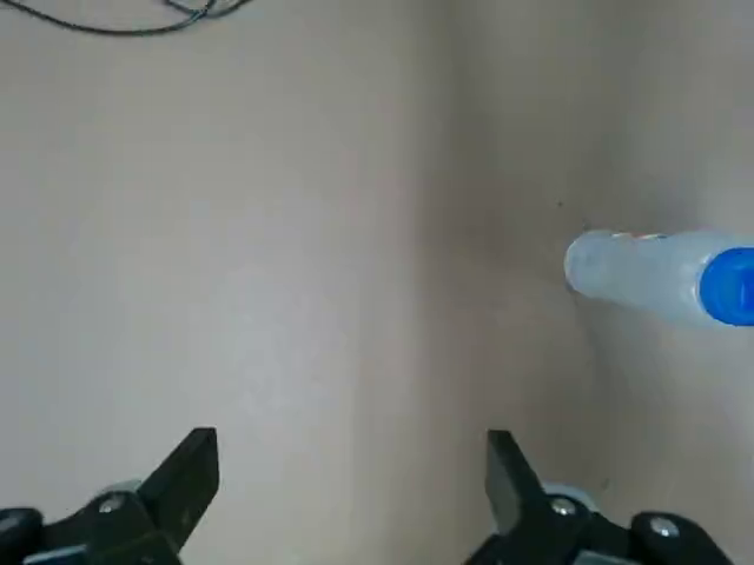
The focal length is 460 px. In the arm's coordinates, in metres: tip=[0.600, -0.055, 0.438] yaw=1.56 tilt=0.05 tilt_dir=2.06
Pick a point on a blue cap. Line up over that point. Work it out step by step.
Blue cap: at (726, 285)
Spot straight below the gripper: (362, 294)
Gap right in the image: about 0.280 m
Gap up in the image: about 0.032 m
Image right, in the arm's axes = (cos(yaw), sin(yaw)) = (cos(1.56), sin(1.56)) = (0.011, 1.000)
Image up, in the arm's axes = (-sin(yaw), cos(yaw)) = (-1.000, 0.011)
Move = gap right * image right + gap up * image up = 0.280 * (0.011, 1.000) + 0.032 * (-1.000, 0.011) = (-0.029, 0.280) m
Goal = tip + move = (0.600, -0.055) + (-0.029, 0.280) = (0.571, 0.225) m
Distance to move = sqrt((-0.029)^2 + 0.280^2) = 0.281 m
Lined up already (within 0.02 m)? 0.281 >= 0.02, so no
